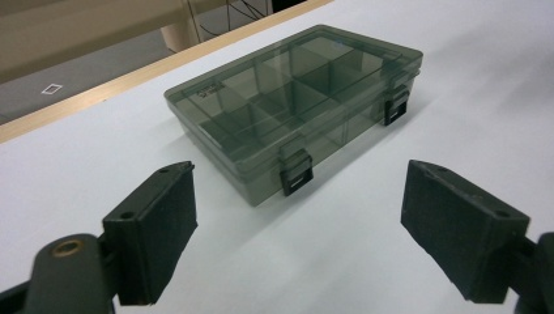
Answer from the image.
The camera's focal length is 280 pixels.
The distance from the camera to the surface at 162,47 minus the distance to the surface at 109,30 comes out to 753 mm.
The distance from the camera to the surface at 68,45 minus the distance to the surface at 341,258 comes out to 1141 mm.
The distance from the camera to the surface at 231,33 minus the distance to the surface at 269,215 comes out to 318 mm.
The surface at 341,258 lies at a distance from the surface at 109,30 of about 1650 mm.
